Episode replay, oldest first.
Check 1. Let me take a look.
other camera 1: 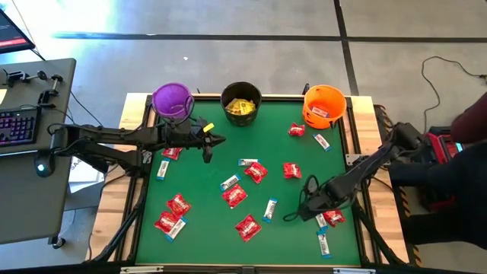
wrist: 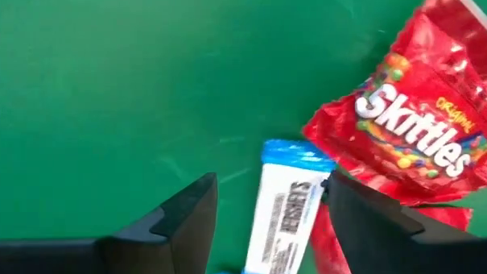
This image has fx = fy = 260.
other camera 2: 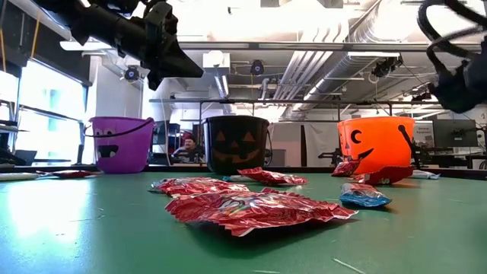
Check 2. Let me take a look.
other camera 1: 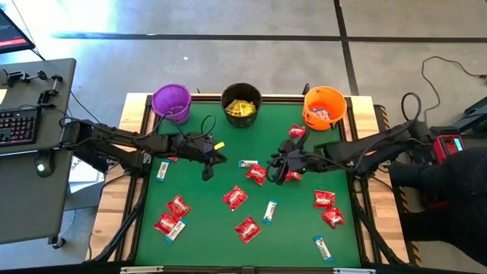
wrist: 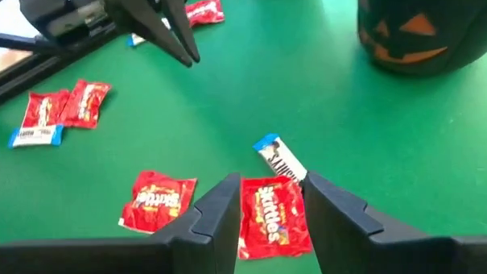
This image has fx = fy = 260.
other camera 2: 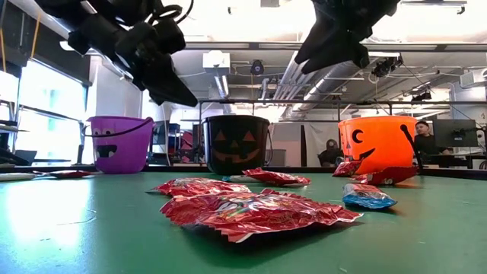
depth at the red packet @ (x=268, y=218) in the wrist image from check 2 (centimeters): 25.9
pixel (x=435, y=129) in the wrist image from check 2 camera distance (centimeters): 27.8
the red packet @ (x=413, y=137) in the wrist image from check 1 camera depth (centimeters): 9.6
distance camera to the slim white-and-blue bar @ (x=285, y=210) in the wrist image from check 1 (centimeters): 12.3
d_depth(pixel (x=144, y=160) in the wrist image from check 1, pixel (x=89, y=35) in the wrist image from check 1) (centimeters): 2.4
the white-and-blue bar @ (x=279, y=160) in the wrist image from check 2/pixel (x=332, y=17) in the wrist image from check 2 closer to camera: white-and-blue bar @ (x=279, y=160) in the wrist image from check 2
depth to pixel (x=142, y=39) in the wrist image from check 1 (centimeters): 10.6
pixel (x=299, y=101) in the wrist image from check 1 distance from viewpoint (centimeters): 10.9
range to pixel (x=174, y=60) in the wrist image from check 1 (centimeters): 10.8
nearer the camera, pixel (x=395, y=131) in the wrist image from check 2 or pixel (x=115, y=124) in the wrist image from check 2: pixel (x=395, y=131) in the wrist image from check 2
